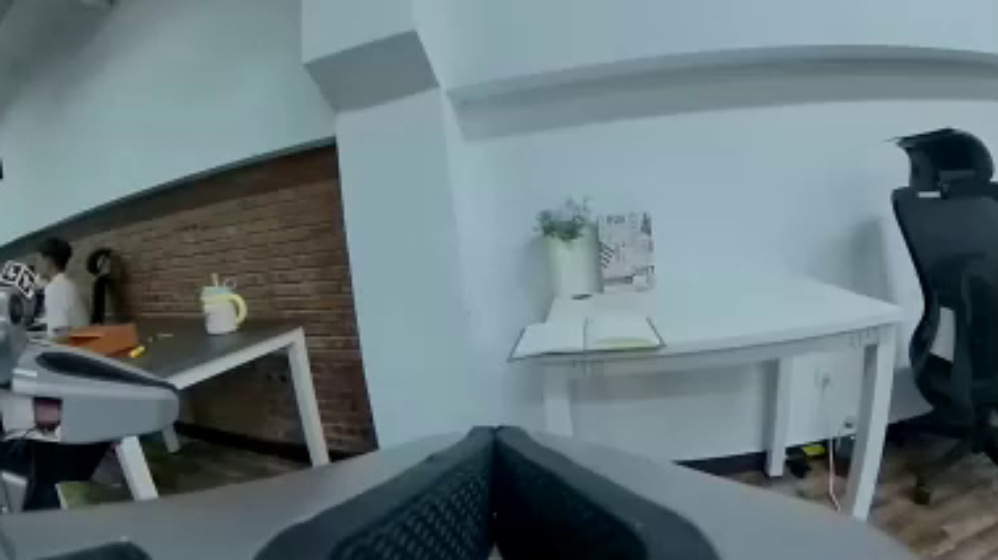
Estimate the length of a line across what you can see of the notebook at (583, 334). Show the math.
Actual size ~ 29.4 cm
Edge pixels: (519, 339), (656, 329)
Apparent size = sqrt((656 - 519)**2 + (339 - 329)**2) = 137 px
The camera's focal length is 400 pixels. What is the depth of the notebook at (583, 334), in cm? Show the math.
Distance = focal length * actual size / apparent size = 400 * 29.4 / 137 = 85.8 cm
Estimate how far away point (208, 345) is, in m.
1.131
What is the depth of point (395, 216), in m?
1.275
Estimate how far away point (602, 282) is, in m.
1.259
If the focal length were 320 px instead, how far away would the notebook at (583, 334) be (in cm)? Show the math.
Distance = focal length * actual size / apparent size = 320 * 29.4 / 137 = 68.7 cm
